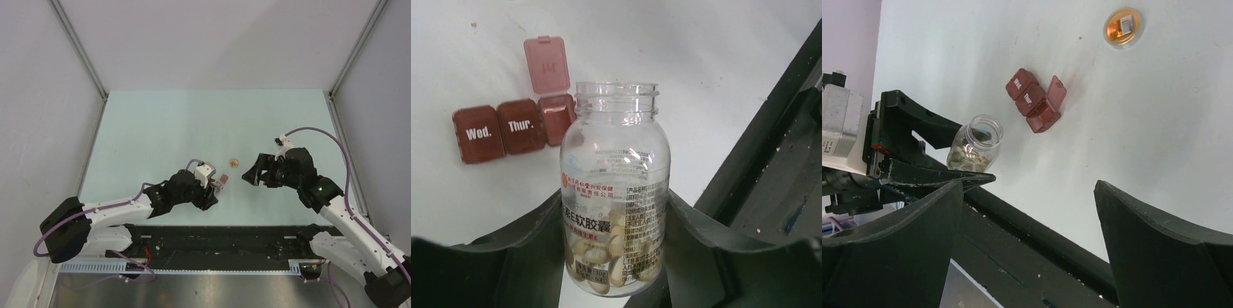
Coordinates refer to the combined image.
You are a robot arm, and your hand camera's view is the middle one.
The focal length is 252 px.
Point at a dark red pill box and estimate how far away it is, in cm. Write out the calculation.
Location: (507, 131)
Edges: (515, 100), (527, 152)
Span in pixels = √((527 − 515)² + (152 − 100)²) = 53 px
Real span ≈ 3.9 cm
Distance from the camera = focal length × real span ÷ span in pixels = 252 × 3.9 ÷ 53 = 18.5 cm
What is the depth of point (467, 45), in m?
0.20
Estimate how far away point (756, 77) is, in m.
0.28
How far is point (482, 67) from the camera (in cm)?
20.0
